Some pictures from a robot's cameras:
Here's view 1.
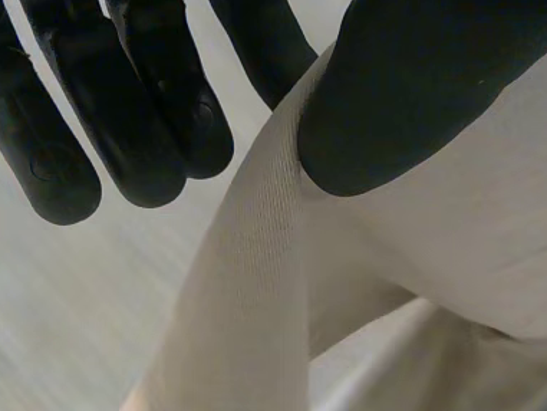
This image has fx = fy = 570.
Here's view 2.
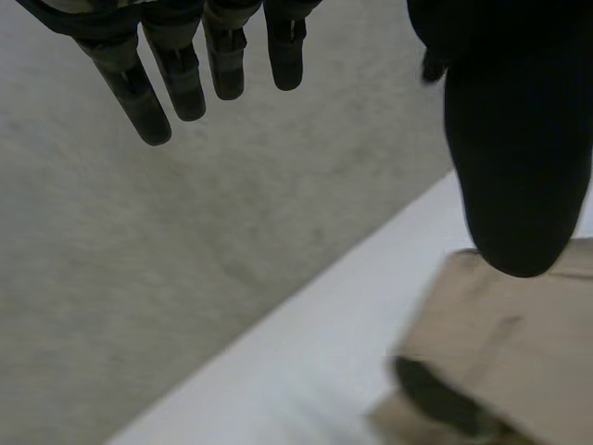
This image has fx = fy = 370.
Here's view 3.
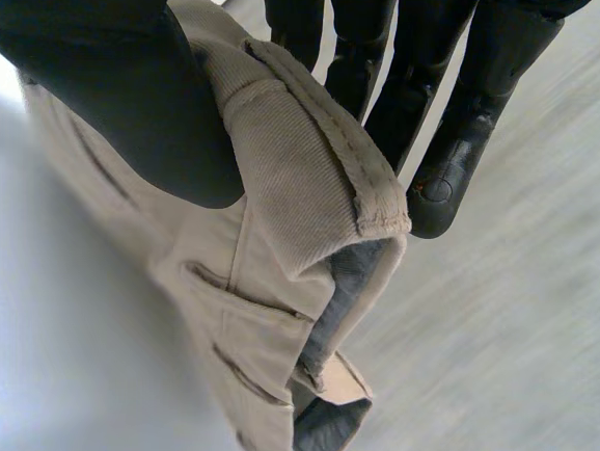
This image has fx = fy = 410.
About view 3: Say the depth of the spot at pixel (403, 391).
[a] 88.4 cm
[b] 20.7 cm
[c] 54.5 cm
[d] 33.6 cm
c
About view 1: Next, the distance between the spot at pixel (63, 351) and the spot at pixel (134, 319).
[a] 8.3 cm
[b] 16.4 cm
a
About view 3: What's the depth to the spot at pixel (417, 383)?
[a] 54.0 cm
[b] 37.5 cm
a
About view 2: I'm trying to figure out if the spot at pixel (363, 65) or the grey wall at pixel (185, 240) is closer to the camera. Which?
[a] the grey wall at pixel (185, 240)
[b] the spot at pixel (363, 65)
a
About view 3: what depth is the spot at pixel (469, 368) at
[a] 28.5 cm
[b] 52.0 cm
b
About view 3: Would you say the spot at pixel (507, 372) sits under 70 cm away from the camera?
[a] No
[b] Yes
b
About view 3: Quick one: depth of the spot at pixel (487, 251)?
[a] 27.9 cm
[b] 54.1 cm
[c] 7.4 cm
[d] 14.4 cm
b
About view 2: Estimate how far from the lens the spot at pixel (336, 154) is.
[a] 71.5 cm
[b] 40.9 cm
a
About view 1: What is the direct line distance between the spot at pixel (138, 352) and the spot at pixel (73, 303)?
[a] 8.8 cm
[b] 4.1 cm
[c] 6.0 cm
a
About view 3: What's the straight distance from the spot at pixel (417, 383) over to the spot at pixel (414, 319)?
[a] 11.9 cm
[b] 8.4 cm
b
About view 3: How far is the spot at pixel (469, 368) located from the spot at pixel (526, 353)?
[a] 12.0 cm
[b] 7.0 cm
b
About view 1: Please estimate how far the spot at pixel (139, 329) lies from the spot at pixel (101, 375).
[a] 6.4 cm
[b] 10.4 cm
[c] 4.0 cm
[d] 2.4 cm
a
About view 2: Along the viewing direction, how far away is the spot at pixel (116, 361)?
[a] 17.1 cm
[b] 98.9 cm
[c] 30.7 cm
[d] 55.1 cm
d
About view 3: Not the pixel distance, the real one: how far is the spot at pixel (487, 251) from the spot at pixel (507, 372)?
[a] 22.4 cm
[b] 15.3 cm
b
